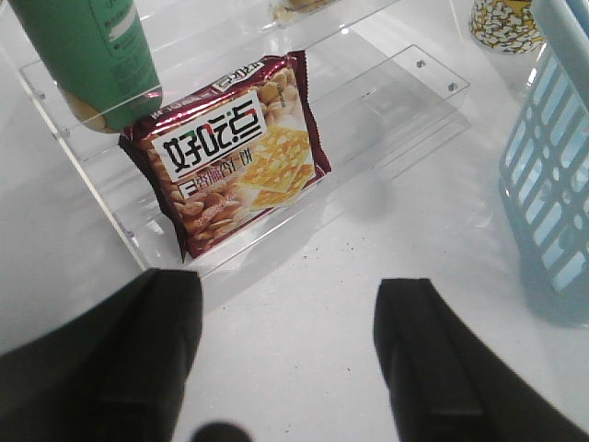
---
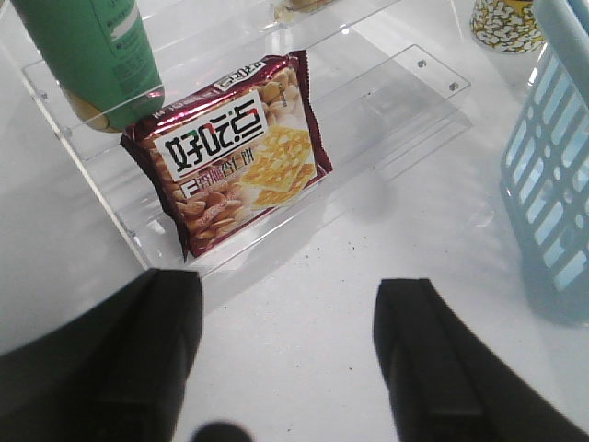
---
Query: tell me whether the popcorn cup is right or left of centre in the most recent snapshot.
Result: right
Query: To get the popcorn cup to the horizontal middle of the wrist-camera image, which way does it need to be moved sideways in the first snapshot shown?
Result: left
